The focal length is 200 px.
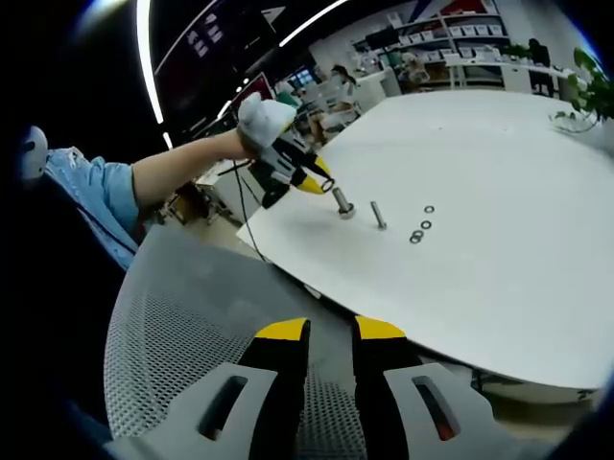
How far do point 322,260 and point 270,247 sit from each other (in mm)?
173

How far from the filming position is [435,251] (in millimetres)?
271

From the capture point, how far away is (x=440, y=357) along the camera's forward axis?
172mm

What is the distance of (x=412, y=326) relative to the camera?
0.216m

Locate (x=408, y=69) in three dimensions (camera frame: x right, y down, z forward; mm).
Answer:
(1894, -3456, 3003)

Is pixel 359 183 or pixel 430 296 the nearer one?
pixel 430 296

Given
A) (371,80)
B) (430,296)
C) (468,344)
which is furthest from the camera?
(371,80)

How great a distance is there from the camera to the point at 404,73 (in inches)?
120.76

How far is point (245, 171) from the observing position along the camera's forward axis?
2241 mm

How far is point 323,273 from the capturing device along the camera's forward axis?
0.352 metres

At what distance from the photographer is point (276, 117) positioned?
0.829ft

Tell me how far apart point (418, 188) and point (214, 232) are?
3515 millimetres

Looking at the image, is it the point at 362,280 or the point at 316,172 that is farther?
the point at 316,172

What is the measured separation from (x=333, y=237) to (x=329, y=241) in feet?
0.038

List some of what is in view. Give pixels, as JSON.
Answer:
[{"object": "mesh chair", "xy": [182, 317]}]

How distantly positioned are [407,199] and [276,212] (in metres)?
0.383

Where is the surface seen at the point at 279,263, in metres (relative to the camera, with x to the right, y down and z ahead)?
(-0.087, 0.071, 0.432)

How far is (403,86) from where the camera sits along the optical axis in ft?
10.663
